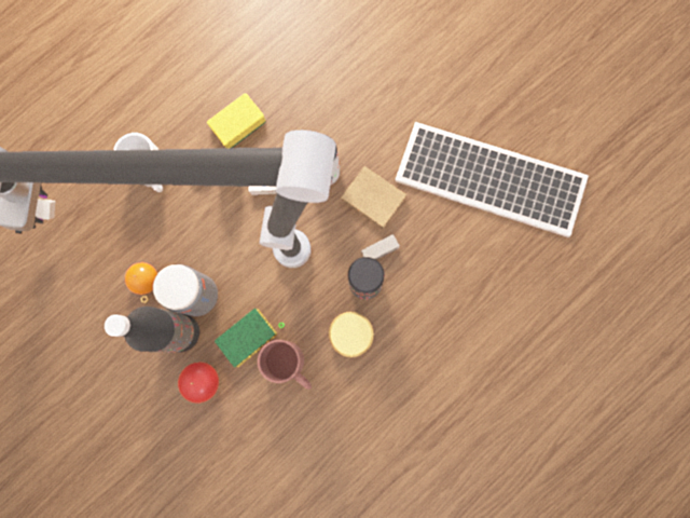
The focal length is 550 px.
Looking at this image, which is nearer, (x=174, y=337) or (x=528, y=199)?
(x=174, y=337)

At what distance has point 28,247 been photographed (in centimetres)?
113.0

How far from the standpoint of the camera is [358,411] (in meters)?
1.05

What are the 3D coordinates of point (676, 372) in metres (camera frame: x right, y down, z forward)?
(0.621, 0.214, 1.052)

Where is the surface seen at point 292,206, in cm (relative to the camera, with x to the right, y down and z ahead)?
(-6.5, -6.4, 67.3)

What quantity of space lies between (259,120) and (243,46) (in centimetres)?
19.1

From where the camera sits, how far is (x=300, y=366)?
101.6cm

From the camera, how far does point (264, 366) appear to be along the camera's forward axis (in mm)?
1045

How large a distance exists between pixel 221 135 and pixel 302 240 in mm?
280

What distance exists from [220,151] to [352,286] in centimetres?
43.5

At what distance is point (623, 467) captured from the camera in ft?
3.37

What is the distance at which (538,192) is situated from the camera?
110.4 centimetres

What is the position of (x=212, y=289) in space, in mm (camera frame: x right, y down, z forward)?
(-257, 60, 1060)

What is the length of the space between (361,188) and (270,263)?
240mm

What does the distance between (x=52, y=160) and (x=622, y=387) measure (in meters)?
1.03

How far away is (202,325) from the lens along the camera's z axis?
109.2 cm

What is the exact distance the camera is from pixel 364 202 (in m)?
1.10

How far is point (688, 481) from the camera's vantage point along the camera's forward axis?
1.02m

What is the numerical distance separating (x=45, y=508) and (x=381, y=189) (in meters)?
0.90
